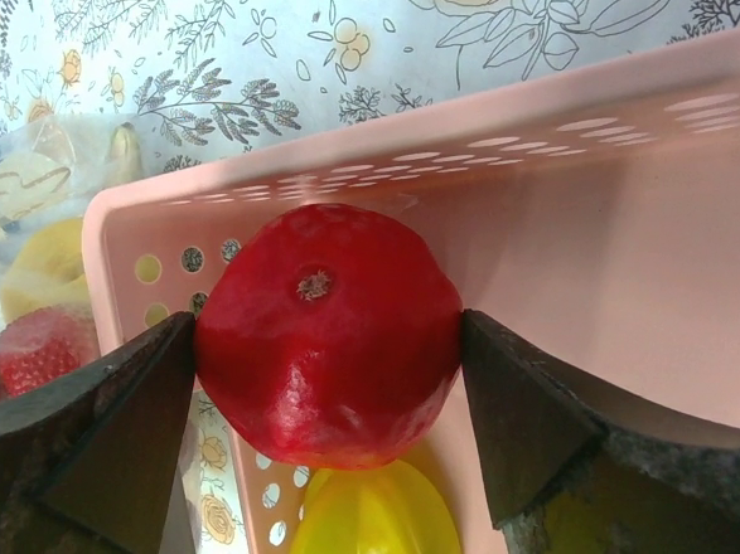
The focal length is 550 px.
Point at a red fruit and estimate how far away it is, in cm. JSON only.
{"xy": [328, 324], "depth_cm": 11.7}
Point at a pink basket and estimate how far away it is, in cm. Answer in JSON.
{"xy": [625, 192], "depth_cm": 14.2}
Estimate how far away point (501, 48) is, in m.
0.157
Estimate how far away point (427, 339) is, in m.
0.126
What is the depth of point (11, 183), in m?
0.206
